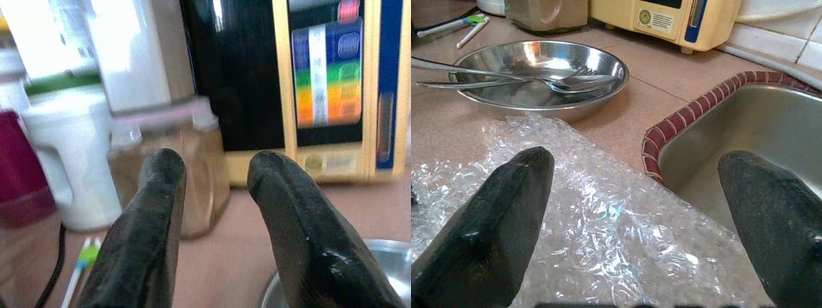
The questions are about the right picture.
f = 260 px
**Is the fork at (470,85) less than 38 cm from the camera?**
Yep.

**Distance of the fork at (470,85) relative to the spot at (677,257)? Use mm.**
About 203 mm apart.

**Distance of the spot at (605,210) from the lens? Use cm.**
Looks like 11.9 cm.

